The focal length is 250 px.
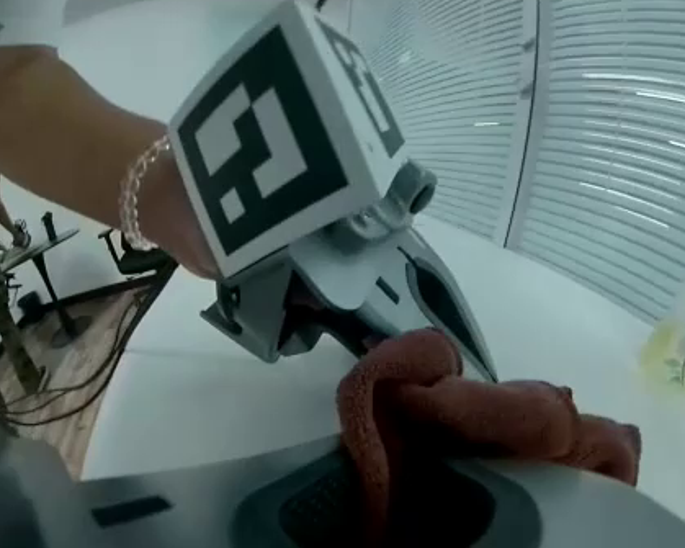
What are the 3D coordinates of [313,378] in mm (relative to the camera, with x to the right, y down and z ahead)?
(-23, 74, 168)

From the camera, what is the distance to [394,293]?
0.322 feet

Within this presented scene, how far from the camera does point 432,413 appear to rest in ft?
0.25

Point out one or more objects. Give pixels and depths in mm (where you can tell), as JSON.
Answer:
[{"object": "cloth", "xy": [460, 413]}, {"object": "table", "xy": [589, 363], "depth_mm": 143}]

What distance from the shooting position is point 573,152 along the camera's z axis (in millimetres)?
297

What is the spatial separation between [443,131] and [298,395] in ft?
2.29

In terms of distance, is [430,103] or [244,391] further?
[430,103]

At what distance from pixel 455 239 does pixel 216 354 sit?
0.47 meters

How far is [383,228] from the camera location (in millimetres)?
94

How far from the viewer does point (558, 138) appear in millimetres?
318

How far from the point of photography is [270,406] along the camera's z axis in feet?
0.49

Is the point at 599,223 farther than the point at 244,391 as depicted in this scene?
Yes

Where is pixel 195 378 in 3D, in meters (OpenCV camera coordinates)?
(-0.117, 0.076, 0.173)

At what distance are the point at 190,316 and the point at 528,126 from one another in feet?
1.99

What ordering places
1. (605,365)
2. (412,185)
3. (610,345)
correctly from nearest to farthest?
(412,185)
(605,365)
(610,345)

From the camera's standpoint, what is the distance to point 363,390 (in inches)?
3.37

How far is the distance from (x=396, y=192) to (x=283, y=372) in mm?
146

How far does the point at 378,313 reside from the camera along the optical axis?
8.8cm
